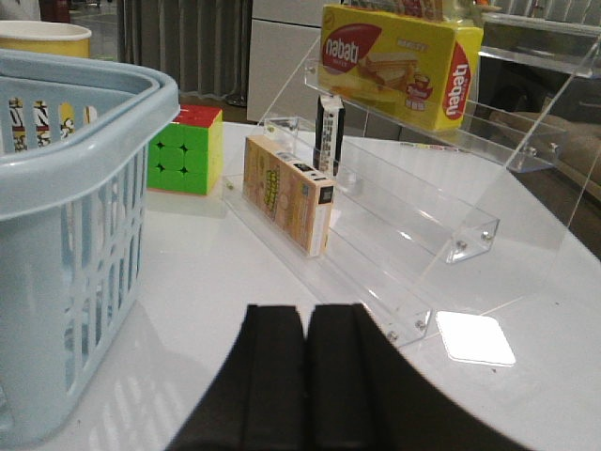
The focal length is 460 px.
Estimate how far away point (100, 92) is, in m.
0.354
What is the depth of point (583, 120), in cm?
37.3
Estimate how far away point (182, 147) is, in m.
0.570
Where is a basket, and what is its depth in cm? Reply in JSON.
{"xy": [71, 190], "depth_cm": 19.2}
